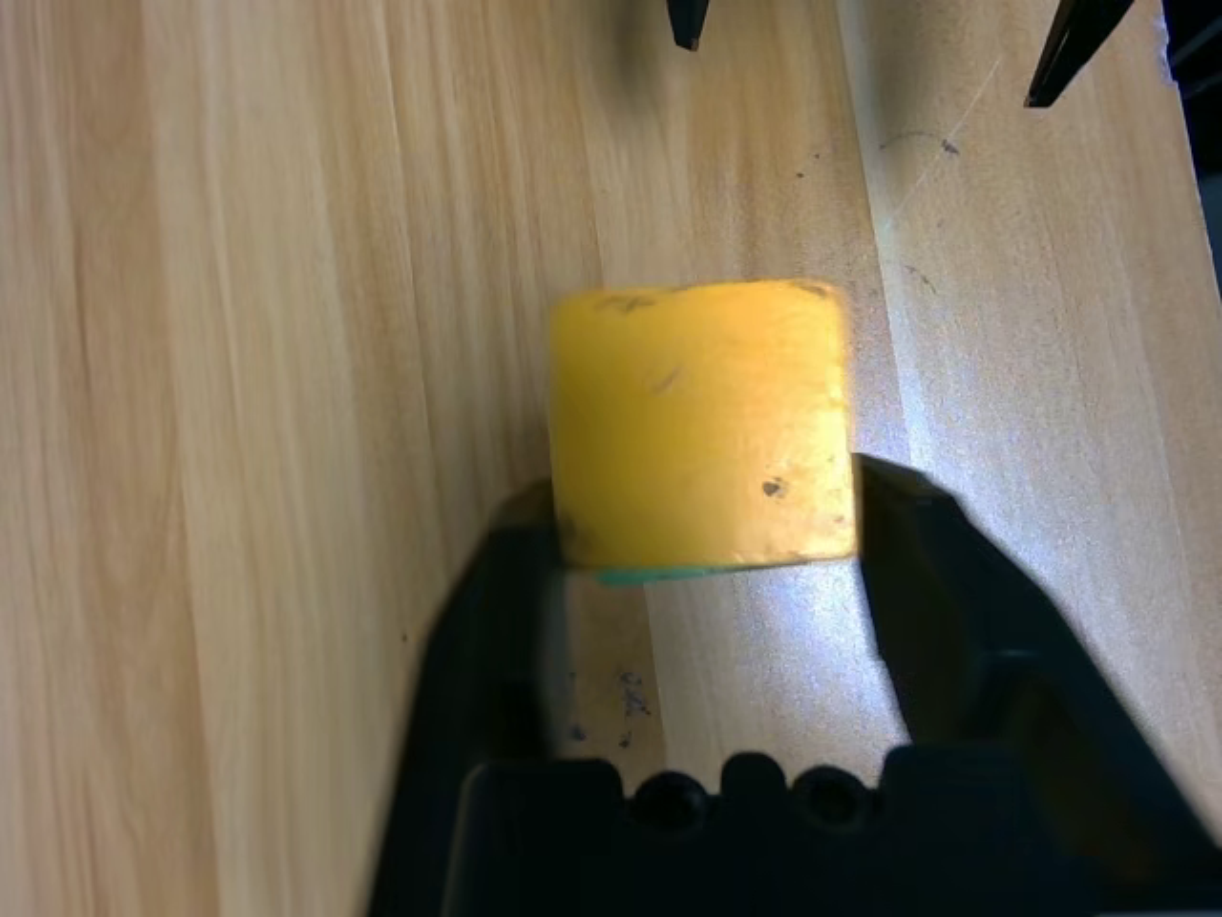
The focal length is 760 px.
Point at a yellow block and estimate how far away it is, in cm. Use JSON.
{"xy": [701, 396], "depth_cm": 10.8}
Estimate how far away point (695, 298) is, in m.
0.108
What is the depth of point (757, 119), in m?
0.228
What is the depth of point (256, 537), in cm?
23.3
